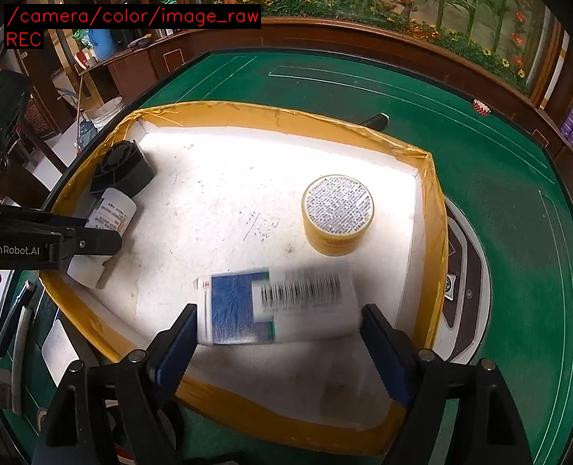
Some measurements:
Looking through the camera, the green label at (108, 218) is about 141 mm away.
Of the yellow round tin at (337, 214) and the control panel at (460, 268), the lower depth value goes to the yellow round tin.
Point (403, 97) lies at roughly 279 mm from the camera.
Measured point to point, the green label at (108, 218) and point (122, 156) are 73 mm apart.
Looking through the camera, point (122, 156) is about 174 mm away.
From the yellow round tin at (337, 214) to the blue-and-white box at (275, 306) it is 57 mm.
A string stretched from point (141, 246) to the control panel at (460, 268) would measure 250 mm.
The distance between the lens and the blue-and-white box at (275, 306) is 102 mm.
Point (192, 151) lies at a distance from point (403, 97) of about 303 mm.
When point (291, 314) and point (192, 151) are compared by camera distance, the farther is point (192, 151).
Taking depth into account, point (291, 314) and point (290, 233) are 66 mm apart.
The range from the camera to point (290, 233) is 155 mm.
